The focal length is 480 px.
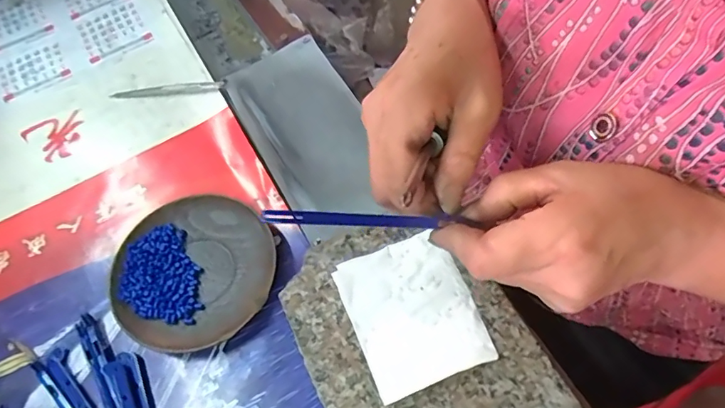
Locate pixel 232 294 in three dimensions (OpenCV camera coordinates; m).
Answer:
(-0.091, 0.064, 0.344)

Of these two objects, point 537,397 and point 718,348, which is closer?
point 537,397

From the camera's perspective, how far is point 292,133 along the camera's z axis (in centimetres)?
40.6

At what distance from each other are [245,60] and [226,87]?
1.49 inches

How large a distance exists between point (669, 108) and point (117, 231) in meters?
0.380

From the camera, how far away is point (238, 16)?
493mm

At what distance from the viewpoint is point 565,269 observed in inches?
7.93

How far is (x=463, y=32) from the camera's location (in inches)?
10.04

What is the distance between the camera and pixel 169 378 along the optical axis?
33.0cm

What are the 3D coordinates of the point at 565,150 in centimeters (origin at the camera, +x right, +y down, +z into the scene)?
(11.7, -3.1, 27.3)

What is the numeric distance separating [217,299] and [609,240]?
0.853 ft

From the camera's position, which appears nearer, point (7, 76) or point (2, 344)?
point (2, 344)

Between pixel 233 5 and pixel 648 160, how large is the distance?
42.3cm

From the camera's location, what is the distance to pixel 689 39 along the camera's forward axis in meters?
0.212

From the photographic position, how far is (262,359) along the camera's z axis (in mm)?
327

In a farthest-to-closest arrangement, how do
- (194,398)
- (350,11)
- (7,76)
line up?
1. (350,11)
2. (7,76)
3. (194,398)

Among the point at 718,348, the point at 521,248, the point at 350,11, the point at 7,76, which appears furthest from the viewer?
the point at 350,11

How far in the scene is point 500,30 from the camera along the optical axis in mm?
272

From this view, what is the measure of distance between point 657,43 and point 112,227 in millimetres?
387

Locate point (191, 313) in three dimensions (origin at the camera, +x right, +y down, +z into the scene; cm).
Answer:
(-11.9, 7.7, 34.0)

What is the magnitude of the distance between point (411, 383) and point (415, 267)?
2.96 inches

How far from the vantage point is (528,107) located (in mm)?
282

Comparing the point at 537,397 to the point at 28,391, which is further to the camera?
the point at 28,391
